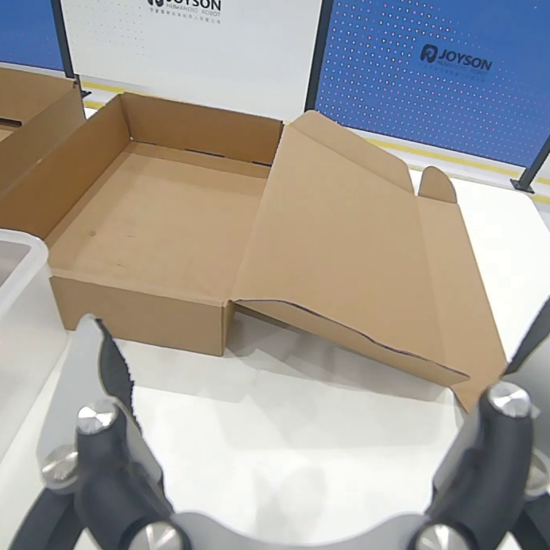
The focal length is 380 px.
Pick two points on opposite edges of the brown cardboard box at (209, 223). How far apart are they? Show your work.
Actual size: about 48.0 cm
Endpoints: (14, 184), (479, 278)
Apparent size = sqrt((479 - 14)^2 + (278 - 184)^2) = 474 px
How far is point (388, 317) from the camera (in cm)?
33.6
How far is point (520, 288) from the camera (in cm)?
44.2
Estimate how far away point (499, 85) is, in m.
2.056
